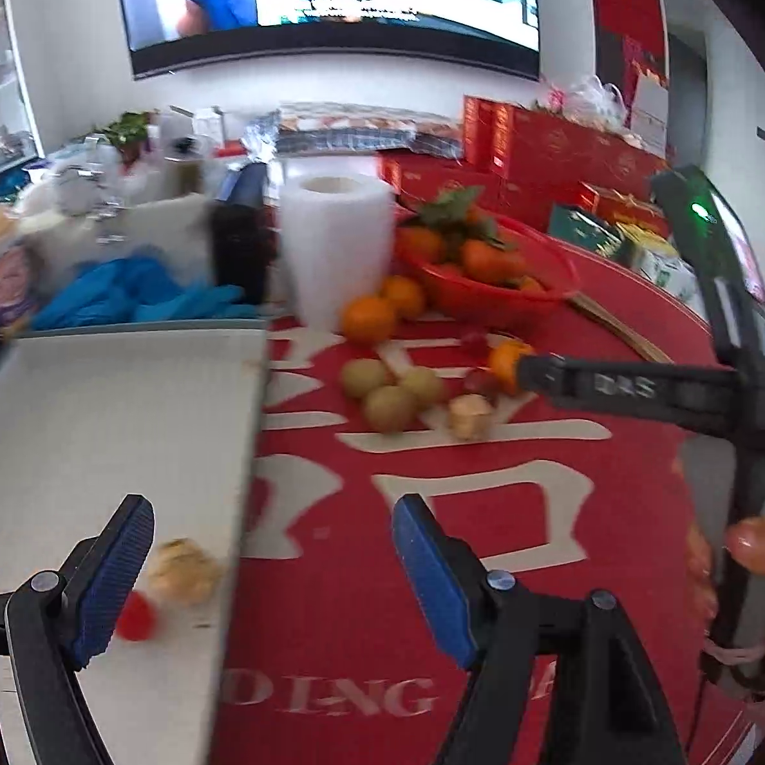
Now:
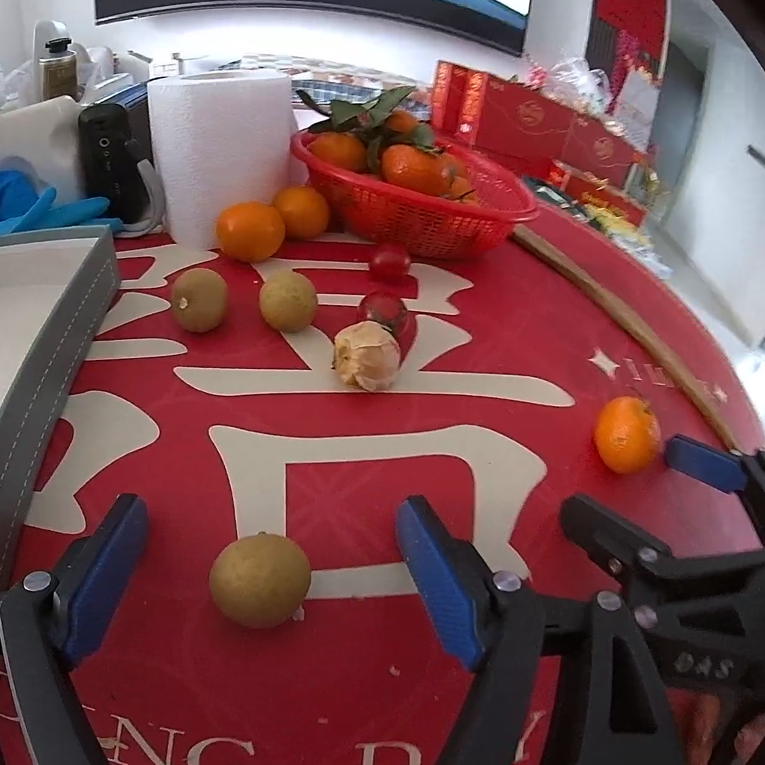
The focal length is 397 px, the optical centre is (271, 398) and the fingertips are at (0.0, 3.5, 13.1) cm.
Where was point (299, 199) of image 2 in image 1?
[403, 291]
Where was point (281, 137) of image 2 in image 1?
[386, 242]
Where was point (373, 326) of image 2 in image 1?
[478, 398]
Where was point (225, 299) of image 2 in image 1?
[371, 382]
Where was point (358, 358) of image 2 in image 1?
[472, 423]
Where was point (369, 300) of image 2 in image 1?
[470, 376]
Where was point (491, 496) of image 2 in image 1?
[557, 508]
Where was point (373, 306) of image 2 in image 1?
[473, 381]
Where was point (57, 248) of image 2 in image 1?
[225, 336]
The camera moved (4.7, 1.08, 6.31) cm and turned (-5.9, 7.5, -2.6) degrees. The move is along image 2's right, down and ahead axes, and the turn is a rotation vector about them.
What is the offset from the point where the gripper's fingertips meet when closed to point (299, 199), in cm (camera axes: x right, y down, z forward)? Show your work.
In image 1: (403, 291)
Lens distortion: too large to triangulate
Depth ≈ 20.2 cm
Right of the camera ≈ 1.5 cm
Down from the camera ≈ -11.1 cm
Offset = (right, down, depth) - fingertips = (1.5, -11.1, 20.2) - (0.0, 3.5, 13.1) = (1.5, -14.6, 7.1) cm
Would closing now pinch that exact spot? no
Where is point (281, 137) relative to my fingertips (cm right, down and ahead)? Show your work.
In image 1: (386, 242)
Lens distortion: too large to triangulate
Depth ≈ 18.5 cm
Right of the camera ≈ 0.5 cm
Down from the camera ≈ -14.4 cm
Offset = (right, down, depth) - fingertips = (0.5, -14.4, 18.5) - (0.0, 3.5, 13.1) = (0.5, -17.9, 5.4) cm
Would closing now pinch that exact spot? no
